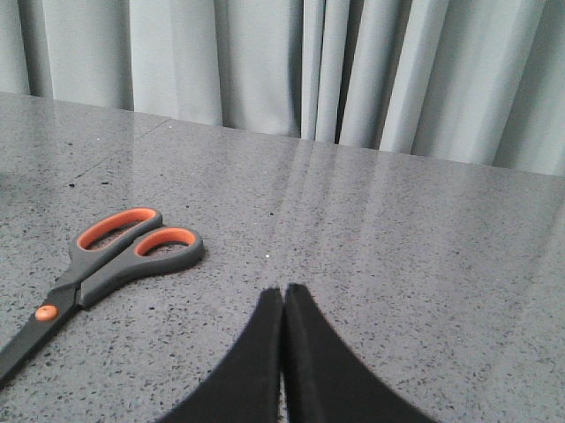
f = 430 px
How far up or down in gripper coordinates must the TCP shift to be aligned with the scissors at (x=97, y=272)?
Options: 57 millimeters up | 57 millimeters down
57 millimeters down

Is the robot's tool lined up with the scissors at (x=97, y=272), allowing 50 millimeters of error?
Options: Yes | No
No

